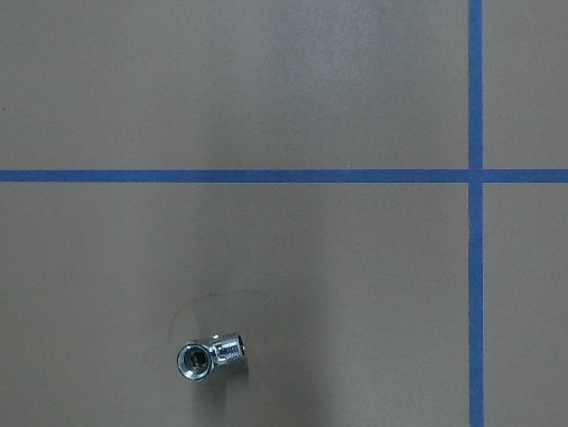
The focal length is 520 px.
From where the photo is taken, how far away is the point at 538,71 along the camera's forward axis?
39.5 cm

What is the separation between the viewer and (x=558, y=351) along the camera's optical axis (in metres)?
0.376

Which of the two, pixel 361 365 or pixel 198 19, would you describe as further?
pixel 198 19

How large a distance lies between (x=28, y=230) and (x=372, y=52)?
31.2 cm

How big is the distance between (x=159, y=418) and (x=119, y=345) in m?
0.065

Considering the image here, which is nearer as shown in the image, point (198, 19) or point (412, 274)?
point (412, 274)

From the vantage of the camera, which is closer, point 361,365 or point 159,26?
point 361,365

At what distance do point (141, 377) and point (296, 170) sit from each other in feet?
0.664

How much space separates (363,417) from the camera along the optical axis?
1.258ft

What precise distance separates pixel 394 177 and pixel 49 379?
0.316 m

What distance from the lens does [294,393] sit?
390mm

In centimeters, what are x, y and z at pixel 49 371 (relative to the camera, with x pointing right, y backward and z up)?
(-18.8, -40.8, -12.7)

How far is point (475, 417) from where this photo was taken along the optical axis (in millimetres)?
376

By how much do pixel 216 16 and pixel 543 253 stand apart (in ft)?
1.025

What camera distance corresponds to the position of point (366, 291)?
15.42 inches

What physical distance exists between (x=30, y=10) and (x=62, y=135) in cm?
11.3

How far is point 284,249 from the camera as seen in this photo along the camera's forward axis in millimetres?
400

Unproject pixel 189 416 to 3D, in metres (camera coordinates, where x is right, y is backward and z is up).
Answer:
(-0.073, -0.395, -0.157)

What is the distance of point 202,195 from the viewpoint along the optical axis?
0.410 meters

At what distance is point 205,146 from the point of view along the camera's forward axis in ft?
1.355

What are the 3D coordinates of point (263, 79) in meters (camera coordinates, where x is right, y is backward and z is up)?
(-0.016, -0.413, 0.107)
